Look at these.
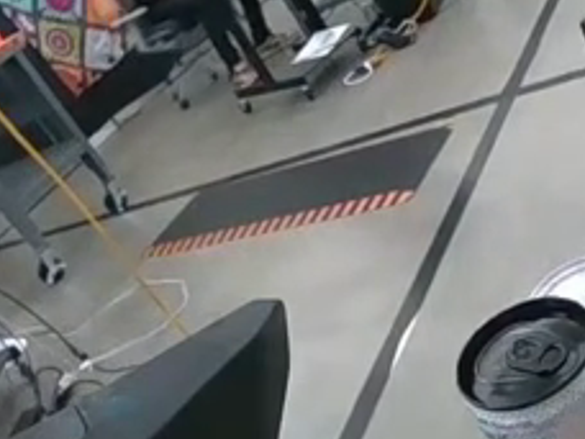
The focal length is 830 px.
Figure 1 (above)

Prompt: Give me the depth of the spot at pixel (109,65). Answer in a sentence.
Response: The spot at pixel (109,65) lies at roughly 6.06 metres from the camera.

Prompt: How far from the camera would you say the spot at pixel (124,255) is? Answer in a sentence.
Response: The camera sees the spot at pixel (124,255) at a depth of 3.87 metres.

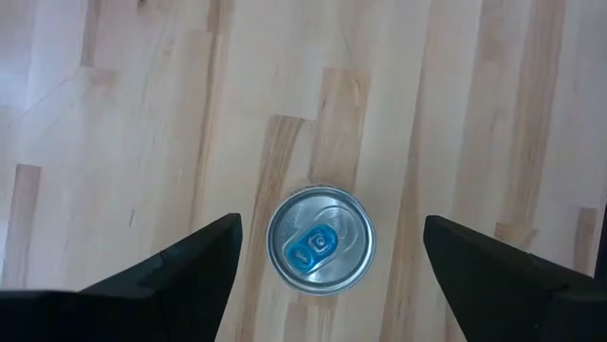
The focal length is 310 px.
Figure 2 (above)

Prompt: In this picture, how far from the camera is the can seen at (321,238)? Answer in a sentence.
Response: The estimated depth of the can seen at (321,238) from the camera is 0.14 metres.

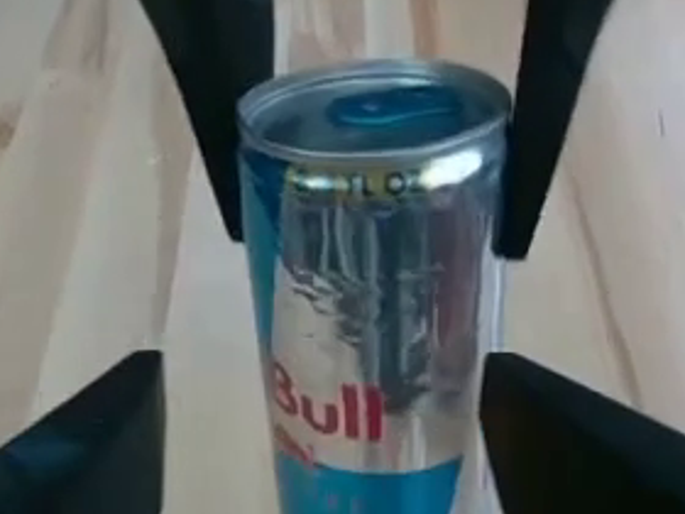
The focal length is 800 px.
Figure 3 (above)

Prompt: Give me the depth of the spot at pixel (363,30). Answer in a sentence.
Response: From where the picture was taken, the spot at pixel (363,30) is about 0.46 metres away.

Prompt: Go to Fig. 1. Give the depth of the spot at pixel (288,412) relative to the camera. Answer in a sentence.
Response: From the lens, the spot at pixel (288,412) is about 2.27 metres away.

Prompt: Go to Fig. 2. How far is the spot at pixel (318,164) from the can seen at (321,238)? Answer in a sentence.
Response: Between the spot at pixel (318,164) and the can seen at (321,238), the distance is 0.14 metres.

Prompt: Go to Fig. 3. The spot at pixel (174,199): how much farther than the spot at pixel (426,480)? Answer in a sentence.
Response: The difference in camera distance, the spot at pixel (174,199) minus the spot at pixel (426,480), is 0.20 metres.

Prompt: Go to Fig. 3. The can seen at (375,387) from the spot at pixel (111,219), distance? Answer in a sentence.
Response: The distance from the can seen at (375,387) to the spot at pixel (111,219) is 0.24 metres.

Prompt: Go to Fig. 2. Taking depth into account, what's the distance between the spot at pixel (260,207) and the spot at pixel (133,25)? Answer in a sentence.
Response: The spot at pixel (260,207) and the spot at pixel (133,25) are 0.20 metres apart.

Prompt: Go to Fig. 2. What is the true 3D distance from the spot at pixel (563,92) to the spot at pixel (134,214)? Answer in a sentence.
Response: A straight line from the spot at pixel (563,92) to the spot at pixel (134,214) would be 0.40 metres long.

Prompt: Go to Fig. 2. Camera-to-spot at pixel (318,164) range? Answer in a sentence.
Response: Along the camera's viewing axis, the spot at pixel (318,164) is 0.28 metres out.

